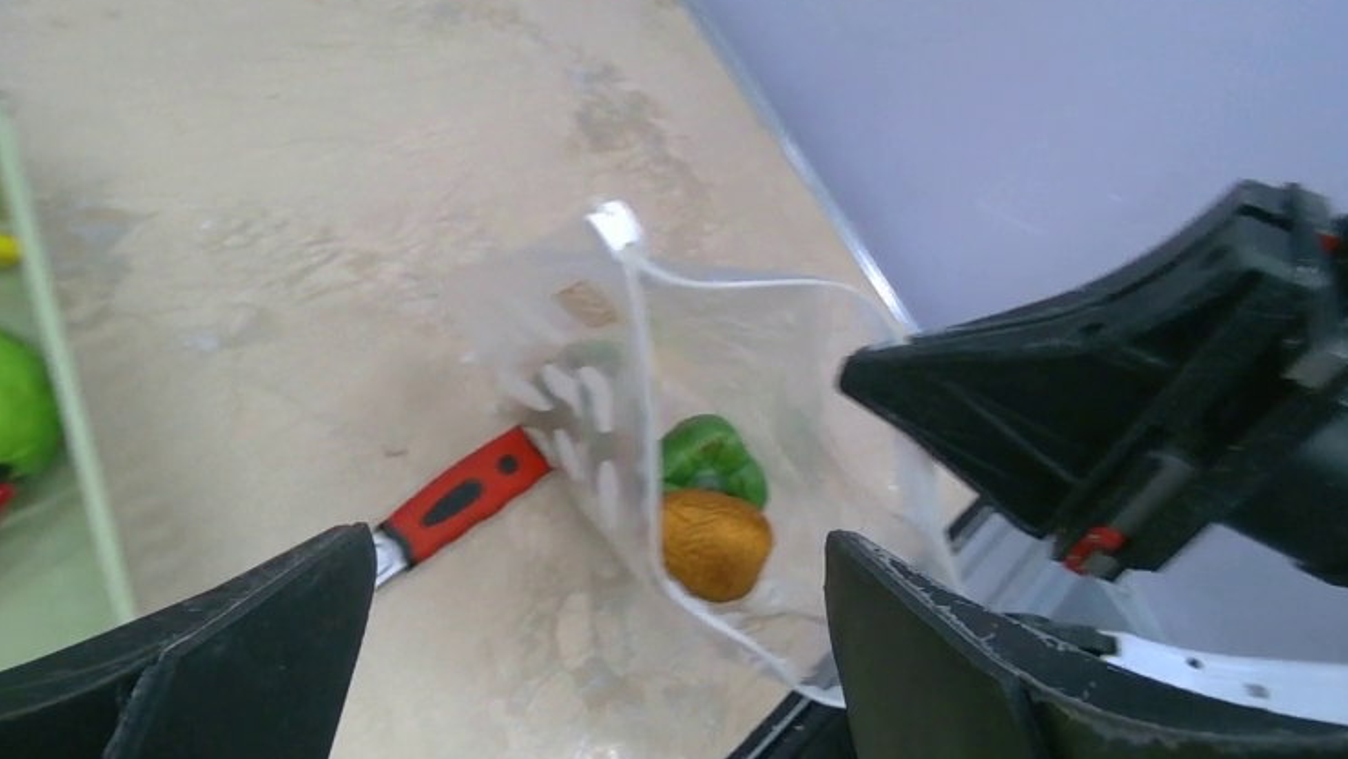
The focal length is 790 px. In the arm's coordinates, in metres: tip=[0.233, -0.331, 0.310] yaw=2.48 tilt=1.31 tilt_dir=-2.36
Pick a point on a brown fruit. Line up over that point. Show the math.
Brown fruit: at (719, 542)
Going straight down, the gripper lands at: (353, 694)
Offset right in the image ≈ 0.138 m
Offset up in the image ≈ 0.064 m
Image right, in the arm's axes = (cos(yaw), sin(yaw)) = (cos(2.48), sin(2.48)) = (-0.789, 0.614)
Image up, in the arm's axes = (-sin(yaw), cos(yaw)) = (-0.614, -0.789)
Move = offset right × image right + offset up × image up = 0.138 × (-0.789, 0.614) + 0.064 × (-0.614, -0.789) = (-0.148, 0.034) m
Target = tip + move = (0.233, -0.331) + (-0.148, 0.034) = (0.085, -0.297) m
Distance to move = √((-0.148)² + 0.034²) = 0.152 m
Already lined up (within 0.02 m)? 0.152 ≥ 0.02, so no
